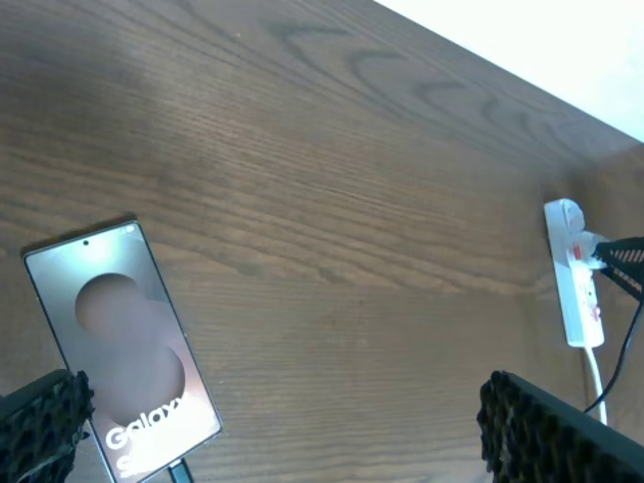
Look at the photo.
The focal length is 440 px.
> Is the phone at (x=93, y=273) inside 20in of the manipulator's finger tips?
Yes
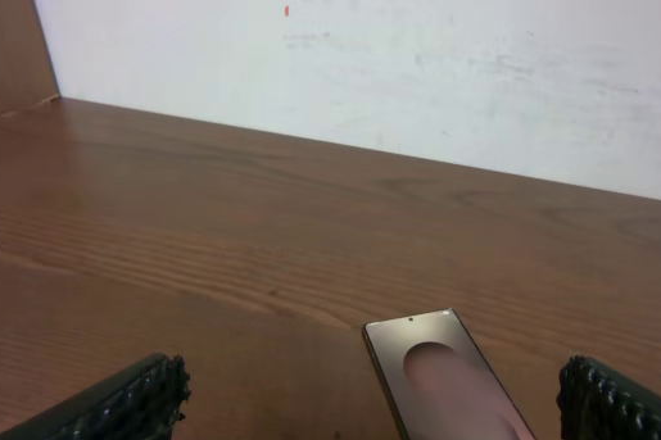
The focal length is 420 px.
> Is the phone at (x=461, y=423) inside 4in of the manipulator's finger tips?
No
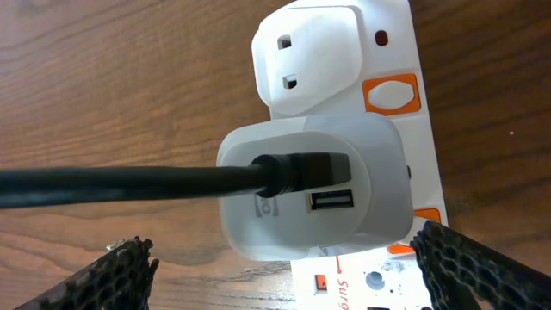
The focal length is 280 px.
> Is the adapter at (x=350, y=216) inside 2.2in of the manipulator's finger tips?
Yes
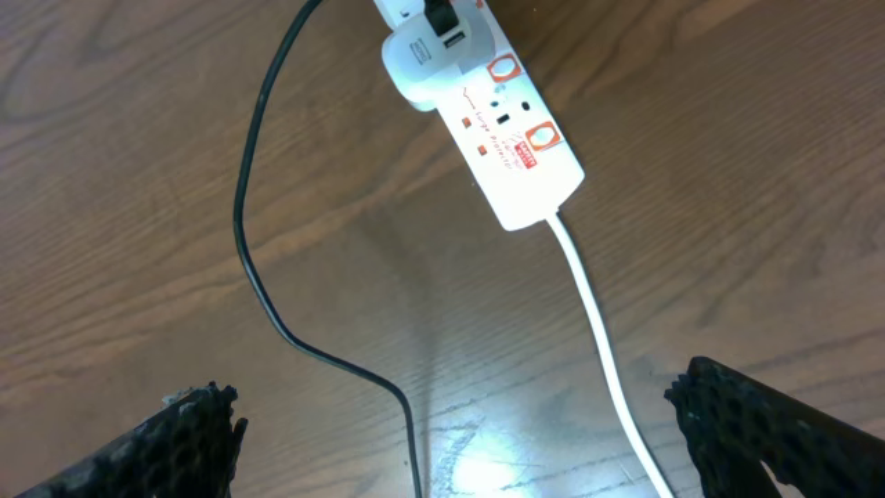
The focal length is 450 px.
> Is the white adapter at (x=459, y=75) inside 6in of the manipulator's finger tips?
No
